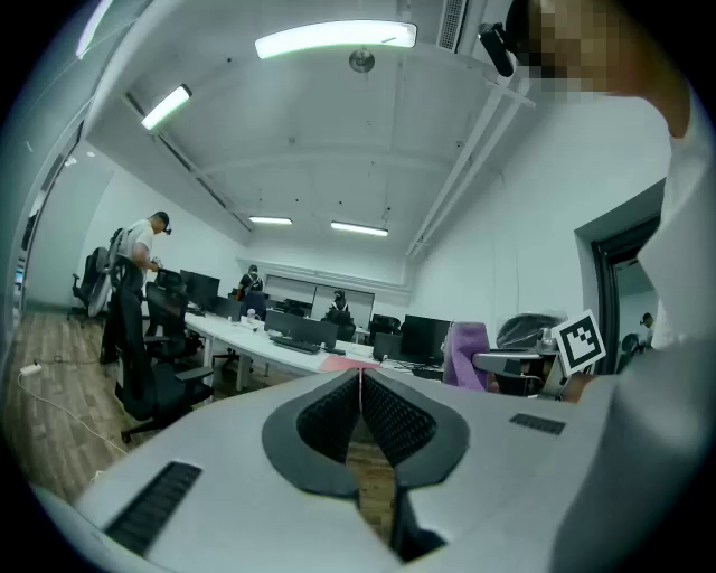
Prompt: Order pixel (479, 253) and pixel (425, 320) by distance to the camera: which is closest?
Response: pixel (425, 320)

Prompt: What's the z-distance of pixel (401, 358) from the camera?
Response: ~1.53 m

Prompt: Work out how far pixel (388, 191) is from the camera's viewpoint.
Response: ~2.96 m

